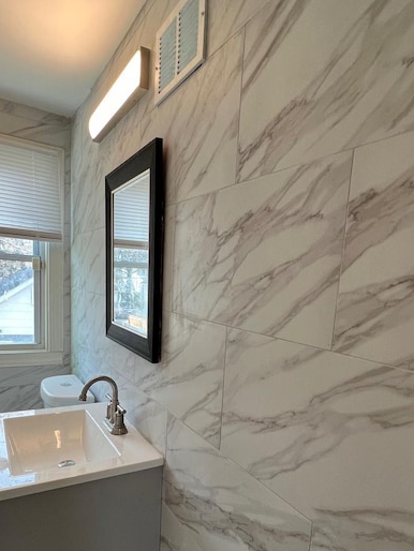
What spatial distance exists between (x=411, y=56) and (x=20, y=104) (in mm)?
2456

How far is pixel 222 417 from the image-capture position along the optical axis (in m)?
0.89

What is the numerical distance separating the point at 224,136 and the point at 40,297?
1988 millimetres

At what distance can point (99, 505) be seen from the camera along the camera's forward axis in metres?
1.08

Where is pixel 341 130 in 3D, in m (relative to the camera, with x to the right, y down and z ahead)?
(0.23, -0.23, 0.66)

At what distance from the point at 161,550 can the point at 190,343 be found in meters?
0.79

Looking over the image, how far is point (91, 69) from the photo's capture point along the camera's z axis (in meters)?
2.04

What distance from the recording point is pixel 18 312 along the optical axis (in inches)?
97.0

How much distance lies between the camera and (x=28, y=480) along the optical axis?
1.00 meters

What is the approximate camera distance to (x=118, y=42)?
181 centimetres

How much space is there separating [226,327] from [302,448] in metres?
0.36

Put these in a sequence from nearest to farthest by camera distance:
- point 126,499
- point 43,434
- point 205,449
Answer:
point 205,449 < point 126,499 < point 43,434

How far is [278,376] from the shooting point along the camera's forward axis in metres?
0.72

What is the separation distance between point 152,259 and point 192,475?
703 mm

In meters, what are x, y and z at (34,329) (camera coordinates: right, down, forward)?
(-1.15, 0.39, 2.51)

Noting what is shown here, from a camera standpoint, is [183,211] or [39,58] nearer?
[183,211]

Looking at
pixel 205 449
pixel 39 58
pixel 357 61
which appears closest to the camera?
pixel 357 61

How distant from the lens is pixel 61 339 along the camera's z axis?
254 cm

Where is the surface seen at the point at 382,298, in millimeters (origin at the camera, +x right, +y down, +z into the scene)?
(269, 39, 545)

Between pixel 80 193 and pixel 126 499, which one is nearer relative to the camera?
pixel 126 499

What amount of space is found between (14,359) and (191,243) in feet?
6.15

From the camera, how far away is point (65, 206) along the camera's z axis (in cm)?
258

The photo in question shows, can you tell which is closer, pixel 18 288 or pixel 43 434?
pixel 43 434
